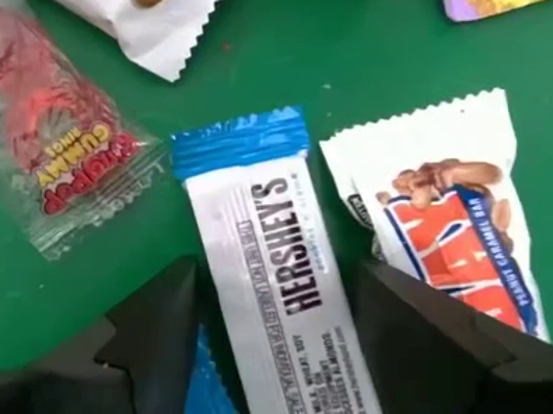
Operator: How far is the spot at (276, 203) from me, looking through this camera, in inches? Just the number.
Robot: 4.2
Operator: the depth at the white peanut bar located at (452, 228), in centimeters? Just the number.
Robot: 10.4
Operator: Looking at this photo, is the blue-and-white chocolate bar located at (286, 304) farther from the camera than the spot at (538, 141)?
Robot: Nope
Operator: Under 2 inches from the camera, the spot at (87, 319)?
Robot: Nope
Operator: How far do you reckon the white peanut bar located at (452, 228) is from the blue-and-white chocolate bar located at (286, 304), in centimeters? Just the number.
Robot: 4.0
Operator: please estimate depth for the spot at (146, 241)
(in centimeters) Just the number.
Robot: 10.7
